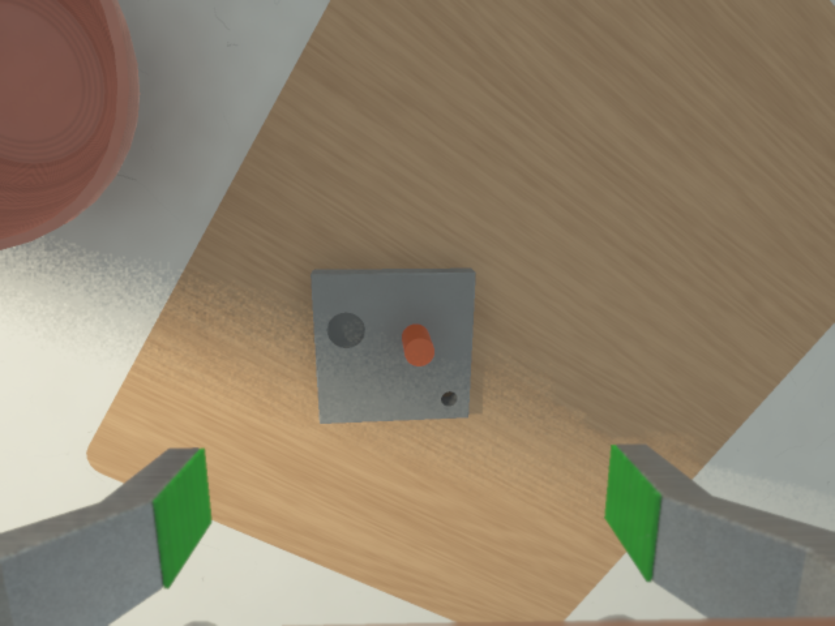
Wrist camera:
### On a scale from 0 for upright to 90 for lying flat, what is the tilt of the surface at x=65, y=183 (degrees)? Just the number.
41

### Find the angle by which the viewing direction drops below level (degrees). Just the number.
72

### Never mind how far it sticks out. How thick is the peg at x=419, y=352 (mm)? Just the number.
12

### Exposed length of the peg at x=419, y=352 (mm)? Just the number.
18

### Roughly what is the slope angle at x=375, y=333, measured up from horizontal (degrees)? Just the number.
0

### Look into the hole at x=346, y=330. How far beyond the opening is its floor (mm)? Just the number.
7

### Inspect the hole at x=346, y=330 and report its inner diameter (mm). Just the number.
16

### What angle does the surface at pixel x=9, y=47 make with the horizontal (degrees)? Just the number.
0

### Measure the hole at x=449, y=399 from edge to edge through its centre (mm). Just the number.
8

